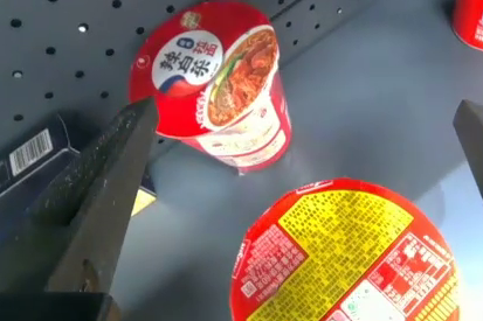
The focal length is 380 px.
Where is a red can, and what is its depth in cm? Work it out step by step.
Position in the image: (204, 68)
Edges: (194, 7), (217, 158)
Apparent size = √((217 - 194)² + (158 - 7)²) = 153 px
Real size ≈ 10.8 cm
Depth = focal length × real size / apparent size = 380 × 10.8 / 153 = 26.8 cm
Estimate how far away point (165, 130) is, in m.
0.230
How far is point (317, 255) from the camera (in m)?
0.168
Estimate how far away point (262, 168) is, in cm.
31.8
